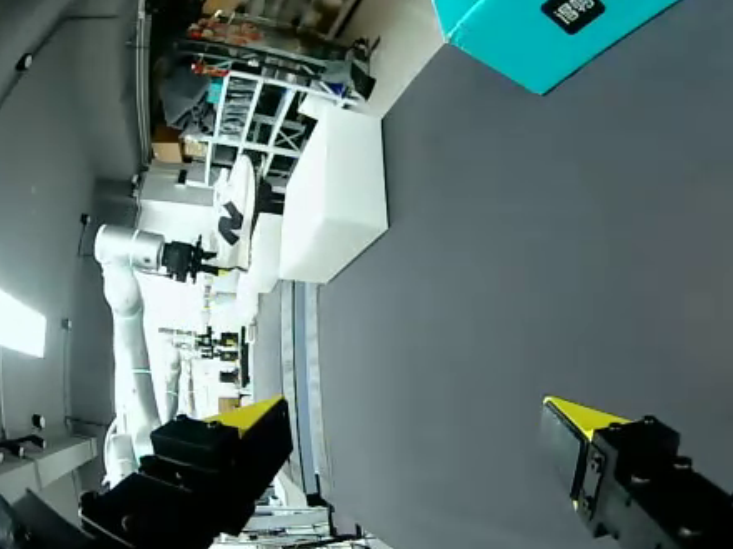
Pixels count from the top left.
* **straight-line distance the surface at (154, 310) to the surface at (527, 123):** 4.94 m
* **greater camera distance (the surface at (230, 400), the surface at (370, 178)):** The surface at (230, 400)
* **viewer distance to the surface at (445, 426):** 0.48 m
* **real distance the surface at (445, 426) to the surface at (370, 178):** 0.51 m
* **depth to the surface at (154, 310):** 4.15 m
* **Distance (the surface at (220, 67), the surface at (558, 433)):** 3.72 m
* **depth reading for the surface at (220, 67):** 2.78 m
